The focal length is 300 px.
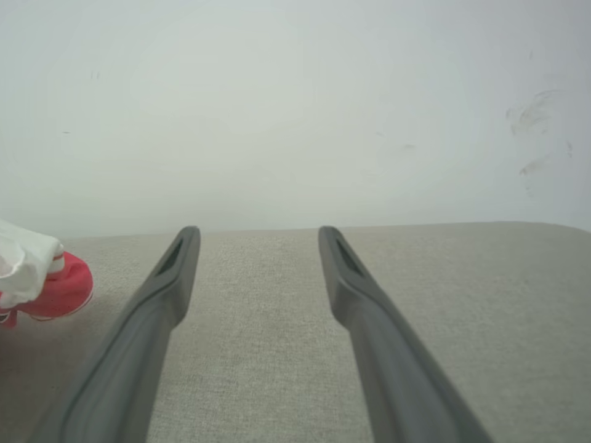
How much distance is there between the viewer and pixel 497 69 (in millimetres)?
484

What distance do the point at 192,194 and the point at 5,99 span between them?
16.58 inches

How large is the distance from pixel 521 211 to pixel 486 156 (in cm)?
13.3

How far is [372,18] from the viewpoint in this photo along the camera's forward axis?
0.457 m

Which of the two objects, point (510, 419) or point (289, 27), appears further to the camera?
point (289, 27)

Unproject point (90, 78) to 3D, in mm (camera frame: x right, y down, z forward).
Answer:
(-373, -263, 495)

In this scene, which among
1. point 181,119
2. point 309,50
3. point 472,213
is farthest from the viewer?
point 472,213

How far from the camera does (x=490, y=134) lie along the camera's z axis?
526 millimetres

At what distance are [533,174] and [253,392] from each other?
58.9 cm

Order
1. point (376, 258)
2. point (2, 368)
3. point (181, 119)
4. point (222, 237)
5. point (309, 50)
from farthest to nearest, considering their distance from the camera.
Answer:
point (181, 119) > point (309, 50) > point (222, 237) > point (376, 258) > point (2, 368)

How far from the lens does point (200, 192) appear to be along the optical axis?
1.926ft

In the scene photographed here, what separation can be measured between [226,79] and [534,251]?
49.0 centimetres

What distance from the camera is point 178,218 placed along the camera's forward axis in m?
0.614

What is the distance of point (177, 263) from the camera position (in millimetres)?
85

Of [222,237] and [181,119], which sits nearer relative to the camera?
[222,237]

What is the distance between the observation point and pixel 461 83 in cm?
49.4

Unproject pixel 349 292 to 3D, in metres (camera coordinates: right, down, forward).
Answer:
(0.014, 0.019, 0.082)

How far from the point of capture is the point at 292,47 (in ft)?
1.555

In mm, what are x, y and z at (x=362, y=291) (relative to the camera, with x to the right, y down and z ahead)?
(17, 18, 81)

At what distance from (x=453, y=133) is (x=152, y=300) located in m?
0.567

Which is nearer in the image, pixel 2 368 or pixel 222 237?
pixel 2 368

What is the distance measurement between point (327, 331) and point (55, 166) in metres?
0.654

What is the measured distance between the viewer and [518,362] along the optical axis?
9.11 inches
